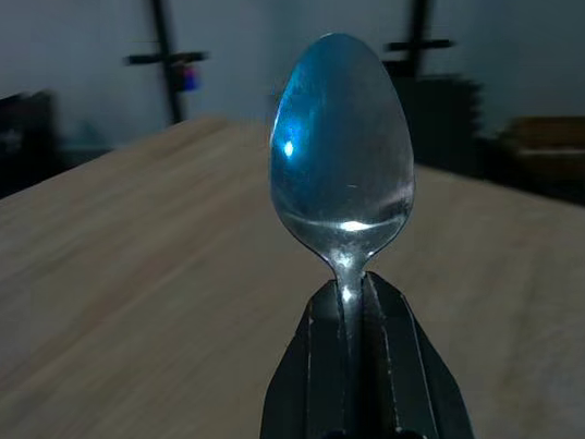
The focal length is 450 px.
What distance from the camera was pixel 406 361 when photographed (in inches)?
2.86

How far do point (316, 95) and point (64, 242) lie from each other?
0.413m

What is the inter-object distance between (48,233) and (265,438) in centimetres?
47.4

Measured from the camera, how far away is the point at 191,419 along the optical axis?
0.288 metres

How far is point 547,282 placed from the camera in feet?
1.216

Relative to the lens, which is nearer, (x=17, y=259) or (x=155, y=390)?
(x=155, y=390)

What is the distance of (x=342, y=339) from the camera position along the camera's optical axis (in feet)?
0.256

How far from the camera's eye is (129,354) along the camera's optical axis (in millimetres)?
335

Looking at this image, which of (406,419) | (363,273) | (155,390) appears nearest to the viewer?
(406,419)

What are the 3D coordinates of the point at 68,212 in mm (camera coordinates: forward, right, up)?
(502, -247, 7)

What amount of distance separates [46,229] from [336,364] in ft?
1.585

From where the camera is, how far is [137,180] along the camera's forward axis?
0.561 meters

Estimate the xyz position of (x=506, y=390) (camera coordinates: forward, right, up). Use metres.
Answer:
(0.286, 0.142, -0.114)

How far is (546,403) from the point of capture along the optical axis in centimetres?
27.6

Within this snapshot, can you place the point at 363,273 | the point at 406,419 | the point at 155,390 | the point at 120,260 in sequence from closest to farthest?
the point at 406,419
the point at 363,273
the point at 155,390
the point at 120,260

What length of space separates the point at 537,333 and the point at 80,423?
329 mm

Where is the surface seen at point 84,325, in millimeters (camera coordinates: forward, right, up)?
(362, -166, -85)

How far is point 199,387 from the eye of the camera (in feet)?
1.009

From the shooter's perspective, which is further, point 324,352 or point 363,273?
point 363,273

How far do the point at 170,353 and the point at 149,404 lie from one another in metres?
0.043

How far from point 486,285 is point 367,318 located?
32.3 centimetres

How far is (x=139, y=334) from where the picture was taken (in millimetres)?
350

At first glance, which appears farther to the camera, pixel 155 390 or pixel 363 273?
pixel 155 390
